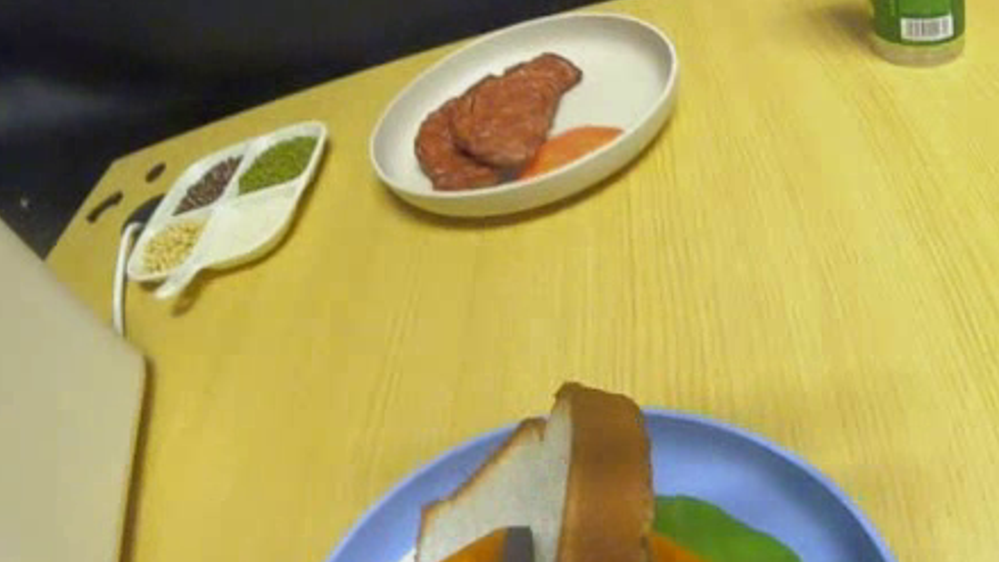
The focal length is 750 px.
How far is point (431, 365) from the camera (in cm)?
34.0
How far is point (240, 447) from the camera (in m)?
0.331
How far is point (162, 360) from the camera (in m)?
0.399
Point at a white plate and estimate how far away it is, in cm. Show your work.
Location: (622, 98)
Edges: (376, 167), (676, 67)
Size in the image = √((676 − 376)² + (167 − 67)²) = 316 px
Real size ≈ 20.5 cm
Distance = focal length × real size / size in the image = 750 × 20.5 / 316 = 48.7 cm
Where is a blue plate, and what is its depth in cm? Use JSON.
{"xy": [713, 463], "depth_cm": 24.9}
